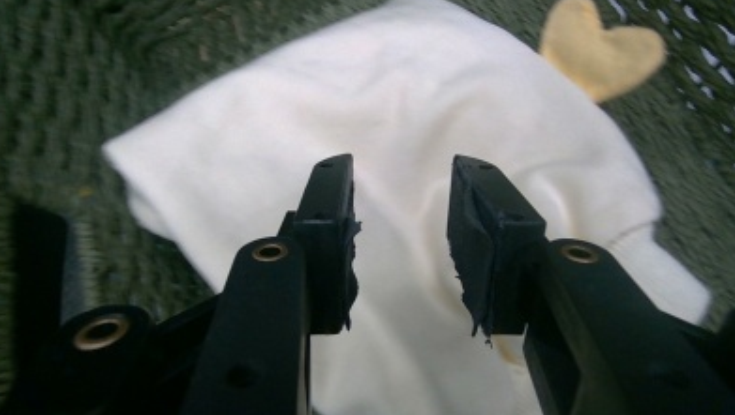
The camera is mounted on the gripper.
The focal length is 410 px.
Operator: How far is the cloth located at (427, 92) from where the picture was taken? Tell me briefly.
Robot: Around 16.6 centimetres.
Operator: How far is the spot at pixel (337, 404) from where the picture was taken? Tell me briefly.
Robot: Around 14.1 centimetres.
Operator: How far is the spot at pixel (173, 190) from where the picture was taken? Tell me briefly.
Robot: Around 16.5 centimetres.
Operator: How far is the spot at pixel (286, 34) from where the picture was taken? Tell me briefly.
Robot: Around 25.0 centimetres.
Operator: How far is the spot at pixel (521, 301) from where the picture was taken? Tell me briefly.
Robot: Around 8.3 centimetres.
Operator: How far is the spot at pixel (145, 299) from where the picture was taken? Tell me briefly.
Robot: Around 18.3 centimetres.
